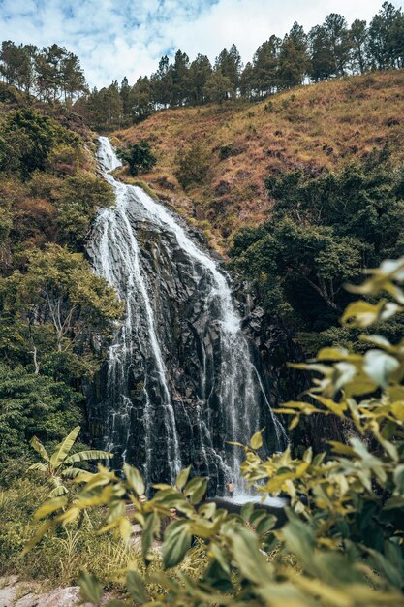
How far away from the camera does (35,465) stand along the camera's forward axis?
6.65 meters

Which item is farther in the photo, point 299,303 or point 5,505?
point 299,303

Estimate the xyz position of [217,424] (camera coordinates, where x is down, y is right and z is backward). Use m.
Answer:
(5.04, 0.65, -14.12)

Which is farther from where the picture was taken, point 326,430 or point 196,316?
point 196,316

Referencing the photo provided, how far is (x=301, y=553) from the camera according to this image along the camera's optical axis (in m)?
0.73

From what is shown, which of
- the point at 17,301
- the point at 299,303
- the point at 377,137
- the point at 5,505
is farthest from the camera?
the point at 377,137

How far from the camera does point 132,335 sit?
1561 centimetres

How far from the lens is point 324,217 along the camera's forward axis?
1541 cm

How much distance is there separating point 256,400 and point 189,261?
8.60 metres

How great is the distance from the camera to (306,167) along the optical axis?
2877 cm

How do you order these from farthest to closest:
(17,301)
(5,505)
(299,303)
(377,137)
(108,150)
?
(108,150) → (377,137) → (299,303) → (17,301) → (5,505)

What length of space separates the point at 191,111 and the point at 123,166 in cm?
2208

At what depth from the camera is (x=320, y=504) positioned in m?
1.06

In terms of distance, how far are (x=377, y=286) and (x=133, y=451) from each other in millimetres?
13998

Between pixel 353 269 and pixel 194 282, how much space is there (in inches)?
327

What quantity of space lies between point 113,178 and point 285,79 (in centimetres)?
3211

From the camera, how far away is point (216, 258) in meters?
21.2

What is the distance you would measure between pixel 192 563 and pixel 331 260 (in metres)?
9.99

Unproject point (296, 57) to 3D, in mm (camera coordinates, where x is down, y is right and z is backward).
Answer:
(-32680, 12634, -44938)

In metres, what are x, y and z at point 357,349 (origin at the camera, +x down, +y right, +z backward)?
(1.39, 4.68, -10.19)

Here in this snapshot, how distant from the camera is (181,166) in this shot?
32.8 meters

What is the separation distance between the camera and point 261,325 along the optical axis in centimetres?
1617

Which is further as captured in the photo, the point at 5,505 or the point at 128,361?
the point at 128,361
